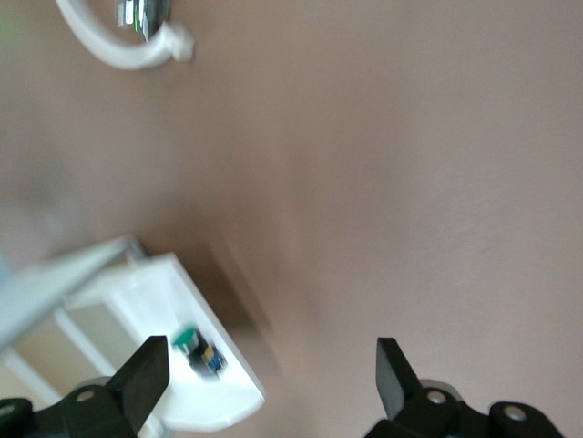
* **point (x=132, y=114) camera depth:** 17.6 inches
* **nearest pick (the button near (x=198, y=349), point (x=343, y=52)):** point (x=343, y=52)
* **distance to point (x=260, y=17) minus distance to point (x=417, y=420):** 9.3 inches
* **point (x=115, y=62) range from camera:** 16.4 inches
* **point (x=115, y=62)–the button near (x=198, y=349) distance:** 15.1 inches
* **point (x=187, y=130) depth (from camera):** 16.9 inches
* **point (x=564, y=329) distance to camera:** 14.7 inches
